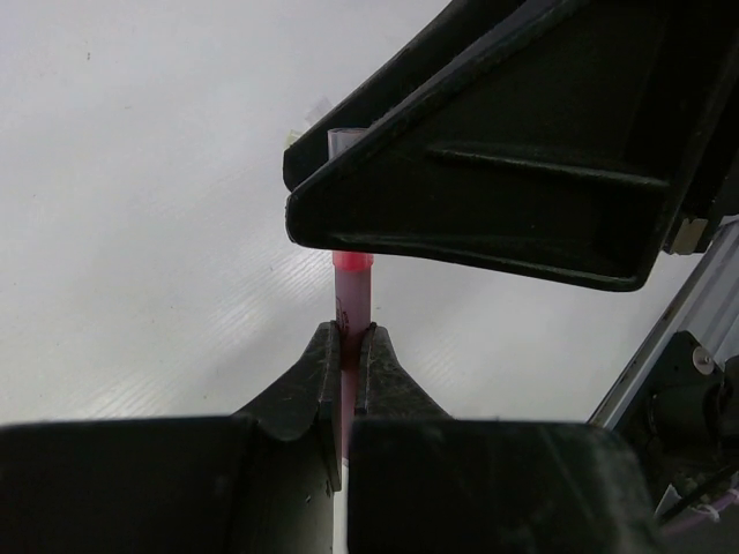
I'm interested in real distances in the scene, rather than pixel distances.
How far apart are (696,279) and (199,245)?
0.530 metres

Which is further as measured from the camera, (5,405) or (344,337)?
(5,405)

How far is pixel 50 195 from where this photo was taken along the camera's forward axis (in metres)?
0.308

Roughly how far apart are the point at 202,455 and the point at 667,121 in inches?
4.10

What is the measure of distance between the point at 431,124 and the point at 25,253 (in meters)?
0.314

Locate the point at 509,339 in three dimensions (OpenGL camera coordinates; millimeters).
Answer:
(124, -51, -408)

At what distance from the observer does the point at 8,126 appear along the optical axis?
0.310 metres

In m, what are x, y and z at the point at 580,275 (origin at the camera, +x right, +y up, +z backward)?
(0.048, 0.002, -0.103)

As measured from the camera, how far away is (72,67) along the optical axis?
1.094 feet

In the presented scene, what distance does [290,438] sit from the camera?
0.056 m

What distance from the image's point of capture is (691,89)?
88 millimetres

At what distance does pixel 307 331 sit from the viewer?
1.139 feet

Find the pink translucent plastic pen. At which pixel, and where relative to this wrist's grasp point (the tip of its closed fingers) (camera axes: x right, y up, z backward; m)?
(352, 283), offset (0.000, 0.016, 0.011)

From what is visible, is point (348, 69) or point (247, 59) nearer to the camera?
point (247, 59)

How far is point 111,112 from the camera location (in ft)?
1.101

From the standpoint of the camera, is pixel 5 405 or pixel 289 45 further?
pixel 289 45

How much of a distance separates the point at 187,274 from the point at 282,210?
88mm

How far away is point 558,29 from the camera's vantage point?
0.087 m
